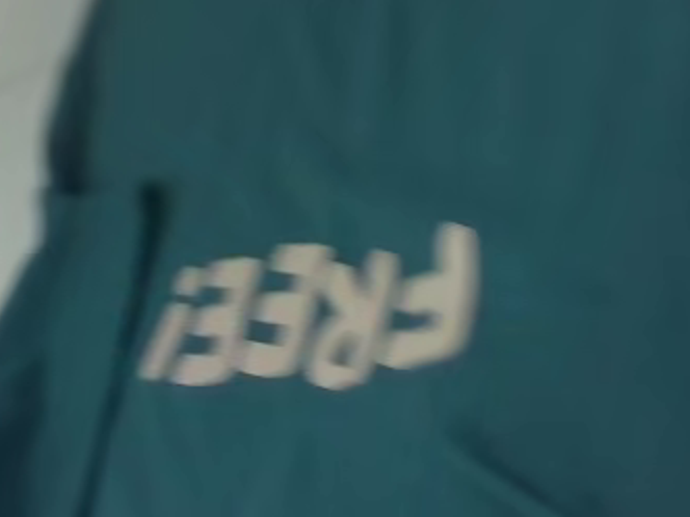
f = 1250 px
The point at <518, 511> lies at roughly 13.8in from the camera.
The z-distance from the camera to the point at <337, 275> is 17.9in.
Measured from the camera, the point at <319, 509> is 16.2in away.
